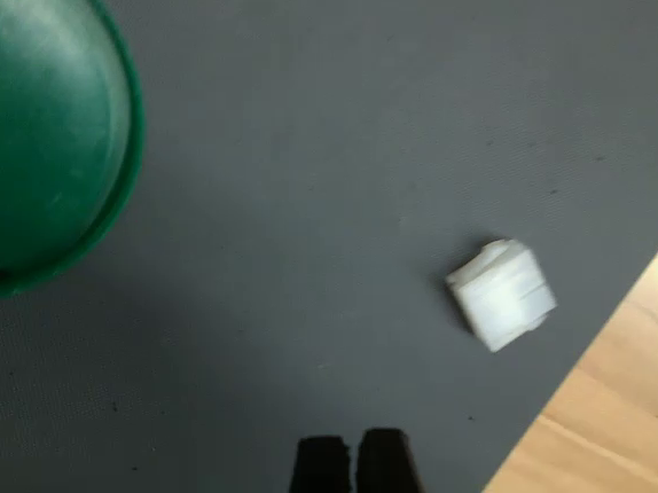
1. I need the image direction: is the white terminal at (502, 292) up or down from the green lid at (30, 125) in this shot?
down
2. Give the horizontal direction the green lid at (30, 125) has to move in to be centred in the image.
right
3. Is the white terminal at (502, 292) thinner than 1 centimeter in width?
no
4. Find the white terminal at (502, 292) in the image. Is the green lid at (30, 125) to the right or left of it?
left
